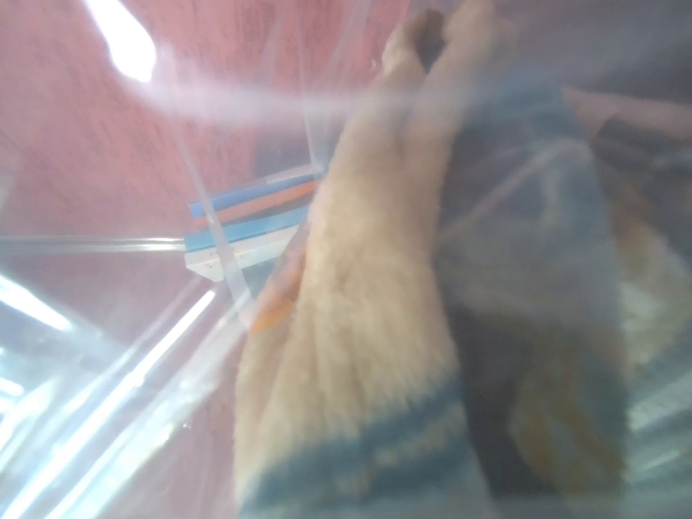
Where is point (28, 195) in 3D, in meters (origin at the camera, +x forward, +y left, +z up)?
(0.567, 0.678, 0.127)

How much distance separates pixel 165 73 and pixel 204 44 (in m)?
0.08

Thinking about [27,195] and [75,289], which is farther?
[75,289]

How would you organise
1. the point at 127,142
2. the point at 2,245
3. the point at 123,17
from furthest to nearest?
the point at 2,245
the point at 127,142
the point at 123,17

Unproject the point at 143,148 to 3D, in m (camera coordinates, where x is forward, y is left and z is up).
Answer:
(0.525, 0.388, 0.198)

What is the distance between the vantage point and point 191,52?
403mm

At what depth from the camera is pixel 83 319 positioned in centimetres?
69.8

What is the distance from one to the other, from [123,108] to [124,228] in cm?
37.2

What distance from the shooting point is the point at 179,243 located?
2.659 ft

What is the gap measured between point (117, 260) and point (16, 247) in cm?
25.6

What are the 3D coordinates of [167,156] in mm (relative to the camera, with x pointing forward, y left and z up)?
(550, 357, 191)

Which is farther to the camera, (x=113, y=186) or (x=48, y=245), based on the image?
(x=48, y=245)

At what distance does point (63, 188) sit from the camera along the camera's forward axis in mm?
570

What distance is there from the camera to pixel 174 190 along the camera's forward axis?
63.2 centimetres

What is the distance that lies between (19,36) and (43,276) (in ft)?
1.98

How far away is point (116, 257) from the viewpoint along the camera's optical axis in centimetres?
76.1

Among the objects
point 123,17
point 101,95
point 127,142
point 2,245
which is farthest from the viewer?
point 2,245

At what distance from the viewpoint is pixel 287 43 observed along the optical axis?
42.2 cm

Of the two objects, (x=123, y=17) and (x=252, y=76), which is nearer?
(x=123, y=17)

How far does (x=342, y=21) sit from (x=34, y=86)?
47.1cm

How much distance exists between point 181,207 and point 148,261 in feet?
0.70

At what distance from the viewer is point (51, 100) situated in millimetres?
420

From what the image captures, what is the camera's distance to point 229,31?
391mm
